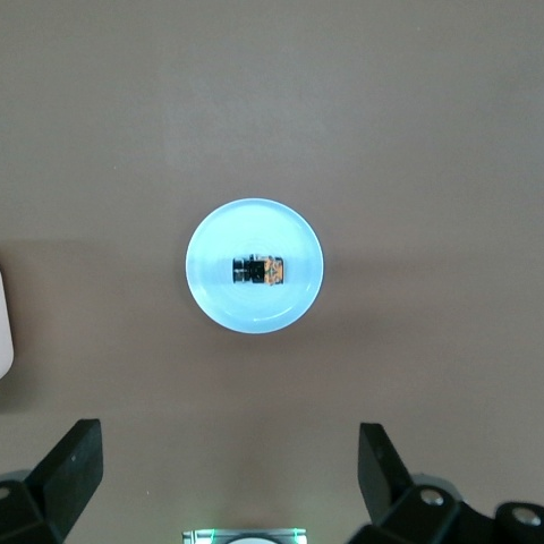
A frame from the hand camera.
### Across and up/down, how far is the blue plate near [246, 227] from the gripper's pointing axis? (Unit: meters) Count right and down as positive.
(-0.008, -0.072)

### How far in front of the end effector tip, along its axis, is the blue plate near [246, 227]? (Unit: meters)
0.443

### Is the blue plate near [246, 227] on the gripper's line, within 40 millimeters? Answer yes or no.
No.

